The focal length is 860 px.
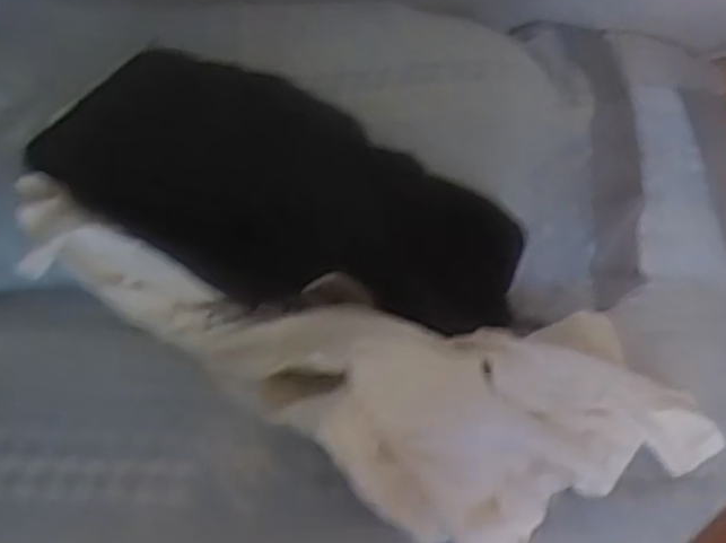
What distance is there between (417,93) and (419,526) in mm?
385

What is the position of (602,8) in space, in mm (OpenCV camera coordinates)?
(270, -297, 981)

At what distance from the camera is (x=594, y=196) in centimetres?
73.2

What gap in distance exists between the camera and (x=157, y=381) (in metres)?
0.625

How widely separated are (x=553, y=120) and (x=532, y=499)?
37.0 cm

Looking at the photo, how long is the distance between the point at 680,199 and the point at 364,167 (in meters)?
0.313

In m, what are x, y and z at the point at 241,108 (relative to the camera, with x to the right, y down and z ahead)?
(-0.089, -0.118, 0.630)

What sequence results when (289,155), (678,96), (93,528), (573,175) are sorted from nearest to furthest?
(93,528)
(289,155)
(573,175)
(678,96)

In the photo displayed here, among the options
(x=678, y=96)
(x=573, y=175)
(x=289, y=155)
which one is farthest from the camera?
(x=678, y=96)

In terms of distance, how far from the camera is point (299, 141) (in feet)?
2.047

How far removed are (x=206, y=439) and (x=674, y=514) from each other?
12.49 inches

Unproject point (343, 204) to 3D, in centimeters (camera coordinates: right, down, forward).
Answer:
(-1.4, -4.8, 62.3)

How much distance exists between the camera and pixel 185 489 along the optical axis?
1.897 feet

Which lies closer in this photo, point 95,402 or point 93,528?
point 93,528

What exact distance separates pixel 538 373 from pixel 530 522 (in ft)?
0.307

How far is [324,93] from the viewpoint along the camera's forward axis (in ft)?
2.619

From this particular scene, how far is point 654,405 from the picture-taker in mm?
563

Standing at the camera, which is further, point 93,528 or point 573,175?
point 573,175

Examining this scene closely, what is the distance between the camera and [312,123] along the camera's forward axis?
62.6 cm

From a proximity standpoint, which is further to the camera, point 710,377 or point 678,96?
point 678,96

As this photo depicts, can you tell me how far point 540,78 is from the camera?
2.661ft

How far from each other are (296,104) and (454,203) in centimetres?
13.6

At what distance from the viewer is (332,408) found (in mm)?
517
